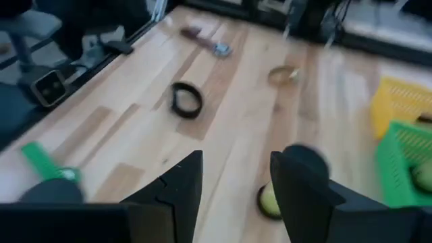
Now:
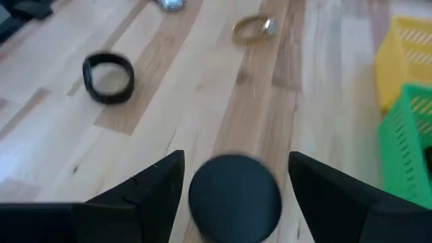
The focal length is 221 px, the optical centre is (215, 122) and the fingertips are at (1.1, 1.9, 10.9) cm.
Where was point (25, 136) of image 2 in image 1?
[127, 134]
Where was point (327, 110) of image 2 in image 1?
[338, 136]
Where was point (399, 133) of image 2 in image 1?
[390, 155]
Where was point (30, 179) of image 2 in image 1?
[135, 164]
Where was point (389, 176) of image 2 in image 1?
[384, 185]
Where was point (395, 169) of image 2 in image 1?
[387, 180]
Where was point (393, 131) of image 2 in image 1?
[386, 154]
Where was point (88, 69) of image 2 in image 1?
[174, 93]
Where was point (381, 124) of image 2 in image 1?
[377, 147]
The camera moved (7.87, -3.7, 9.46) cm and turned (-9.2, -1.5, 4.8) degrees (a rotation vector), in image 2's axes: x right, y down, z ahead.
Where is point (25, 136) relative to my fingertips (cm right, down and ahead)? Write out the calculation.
Match in image 1: (127, 134)
Lens distortion: small
Without the rotation = (127, 134) rotated by (9.2, 1.5, -4.8) degrees = (133, 106)
Shift in x = 133 - 25 = 108 px
Pixels from centre = 133 - 215 = -82 px
Depth = (focal length * move right - pixels from centre * move ahead) / shift = (221 * 7.87 - (-82) * 9.46) / 108 = (1739.27 - (-775.72)) / 108 = 2514.99 / 108 = 23.3 cm
Right of the camera ~ -20.3 cm
Down from the camera ~ 1.4 cm
Offset = (right, down, depth) - fingertips = (-20.3, 1.4, 23.3) - (1.1, 1.9, 10.9) = (-21.4, -0.5, 12.4) cm
Would closing now pinch that exact spot? no
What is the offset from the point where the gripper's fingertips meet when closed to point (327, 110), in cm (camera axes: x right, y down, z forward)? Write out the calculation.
Match in image 1: (338, 136)
Lens distortion: small
Without the rotation = (338, 136) rotated by (9.2, 1.5, -4.8) degrees = (346, 90)
Shift in y = 90 - 110 = -20 px
Pixels from centre = 90 - 122 = -32 px
Depth = (focal length * move down - pixels from centre * move ahead) / shift = (221 * (-3.7) - (-32) * 9.46) / (-20) = (-817.7 - (-302.72)) / (-20) = -514.98 / (-20) = 25.7 cm
Right of the camera = (x - centre x) * depth / focal length = (327 - 215) * 25.7 / 221 = 13.0 cm
Down from the camera = (y - centre y) * depth / focal length = (110 - 122) * 25.7 / 221 = -1.4 cm
Offset = (right, down, depth) - fingertips = (13.0, -1.4, 25.7) - (1.1, 1.9, 10.9) = (11.9, -3.3, 14.8) cm
Would closing now pinch that exact spot? no
